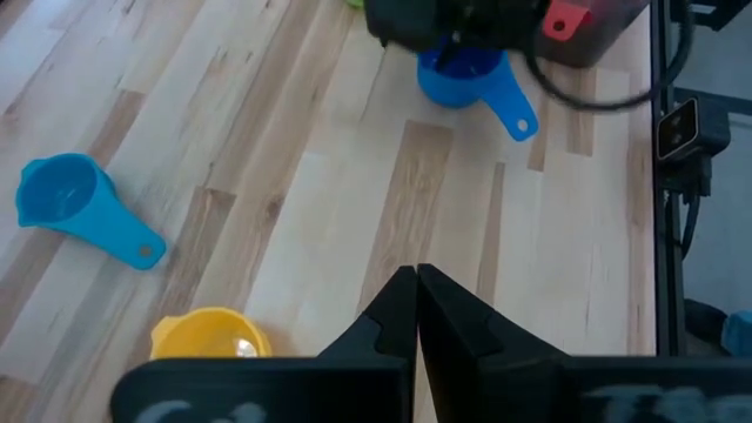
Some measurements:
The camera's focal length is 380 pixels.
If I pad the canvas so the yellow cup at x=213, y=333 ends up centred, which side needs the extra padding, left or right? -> left
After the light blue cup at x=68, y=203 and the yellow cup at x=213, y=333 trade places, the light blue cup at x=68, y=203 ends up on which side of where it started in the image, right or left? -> right
